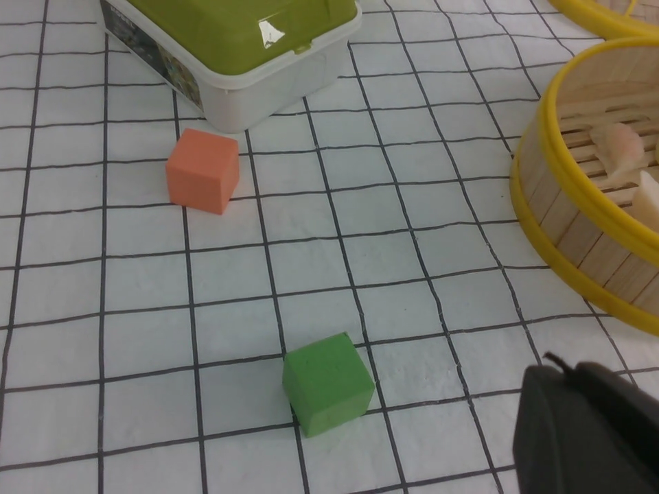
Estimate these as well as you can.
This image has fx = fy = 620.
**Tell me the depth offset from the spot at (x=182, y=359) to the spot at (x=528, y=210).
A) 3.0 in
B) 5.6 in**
A

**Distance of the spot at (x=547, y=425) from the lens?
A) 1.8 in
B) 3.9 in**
B

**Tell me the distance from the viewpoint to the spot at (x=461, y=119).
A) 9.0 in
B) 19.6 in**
B

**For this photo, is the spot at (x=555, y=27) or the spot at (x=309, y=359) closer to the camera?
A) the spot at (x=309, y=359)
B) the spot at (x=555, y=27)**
A

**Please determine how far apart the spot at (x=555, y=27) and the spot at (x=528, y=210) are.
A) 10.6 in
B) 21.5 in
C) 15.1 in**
A

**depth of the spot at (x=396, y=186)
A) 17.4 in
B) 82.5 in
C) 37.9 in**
A

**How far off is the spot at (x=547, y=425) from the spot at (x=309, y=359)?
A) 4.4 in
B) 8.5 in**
B

